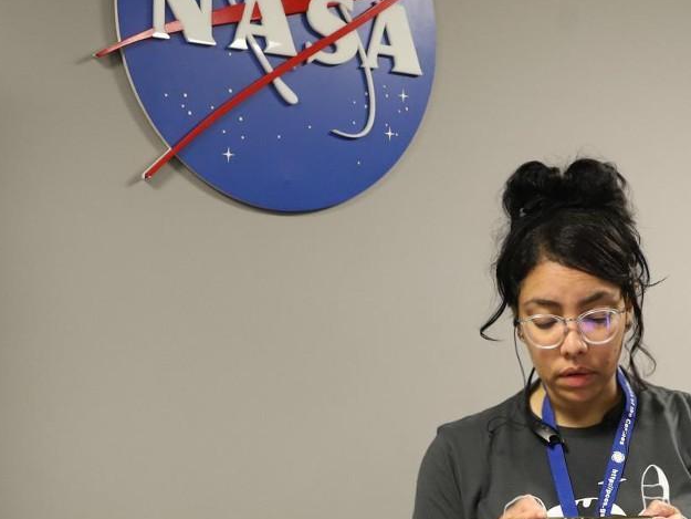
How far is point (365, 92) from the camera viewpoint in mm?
3090

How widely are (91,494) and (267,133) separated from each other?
0.91 m

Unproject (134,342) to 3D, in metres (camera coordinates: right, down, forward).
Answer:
(-0.46, 0.18, 2.77)

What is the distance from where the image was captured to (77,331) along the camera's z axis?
2.70 metres

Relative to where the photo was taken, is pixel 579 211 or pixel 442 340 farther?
pixel 442 340

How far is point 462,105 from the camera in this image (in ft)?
10.9

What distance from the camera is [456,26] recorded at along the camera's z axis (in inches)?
129

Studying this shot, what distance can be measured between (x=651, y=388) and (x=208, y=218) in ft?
3.89

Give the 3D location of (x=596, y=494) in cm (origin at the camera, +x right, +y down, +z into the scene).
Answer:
(40, 37, 197)

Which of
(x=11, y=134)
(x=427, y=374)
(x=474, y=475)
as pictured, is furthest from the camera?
(x=427, y=374)

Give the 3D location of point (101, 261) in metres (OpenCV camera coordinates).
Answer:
(-0.53, 0.01, 2.73)

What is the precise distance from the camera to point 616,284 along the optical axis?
198 centimetres

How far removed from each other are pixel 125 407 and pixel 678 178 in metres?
1.90

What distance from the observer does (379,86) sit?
10.2 feet

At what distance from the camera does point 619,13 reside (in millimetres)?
3648

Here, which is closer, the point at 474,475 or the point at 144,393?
the point at 474,475

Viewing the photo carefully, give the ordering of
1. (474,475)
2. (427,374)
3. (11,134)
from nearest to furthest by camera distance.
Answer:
(474,475), (11,134), (427,374)

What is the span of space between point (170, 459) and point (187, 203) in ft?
1.90

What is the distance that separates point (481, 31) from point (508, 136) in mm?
294

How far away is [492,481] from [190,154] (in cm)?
117

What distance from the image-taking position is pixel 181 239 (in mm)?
2844

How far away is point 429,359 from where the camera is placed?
325 centimetres

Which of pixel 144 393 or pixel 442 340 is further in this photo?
pixel 442 340
